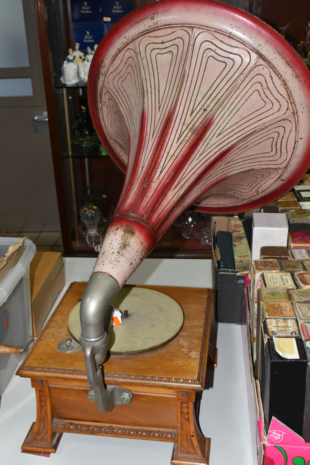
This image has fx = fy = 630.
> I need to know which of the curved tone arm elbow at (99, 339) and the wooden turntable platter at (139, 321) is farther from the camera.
the wooden turntable platter
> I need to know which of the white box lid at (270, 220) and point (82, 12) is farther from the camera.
point (82, 12)
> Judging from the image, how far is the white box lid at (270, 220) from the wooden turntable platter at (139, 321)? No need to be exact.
42 centimetres
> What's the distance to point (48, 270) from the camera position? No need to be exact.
193 centimetres
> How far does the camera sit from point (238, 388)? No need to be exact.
164 centimetres
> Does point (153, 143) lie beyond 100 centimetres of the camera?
yes
